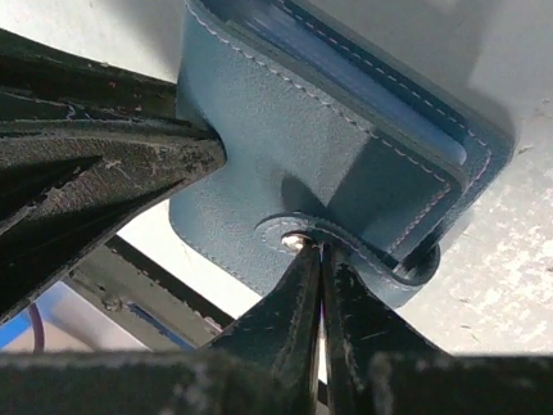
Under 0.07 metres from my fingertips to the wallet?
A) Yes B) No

A

